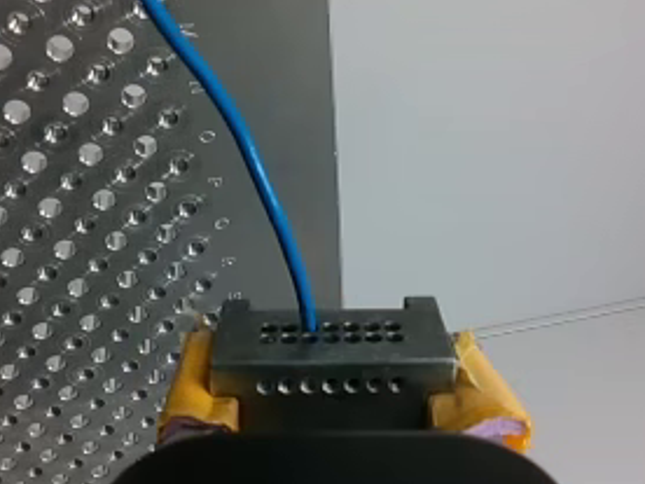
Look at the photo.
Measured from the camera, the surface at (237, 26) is 24.5 centimetres away.
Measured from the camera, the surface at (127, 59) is 24.3 centimetres away.
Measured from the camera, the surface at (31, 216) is 27.0 centimetres away.
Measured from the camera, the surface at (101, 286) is 29.5 centimetres away.
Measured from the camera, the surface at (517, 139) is 109.1 centimetres away.
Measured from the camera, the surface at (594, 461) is 109.6 centimetres away.
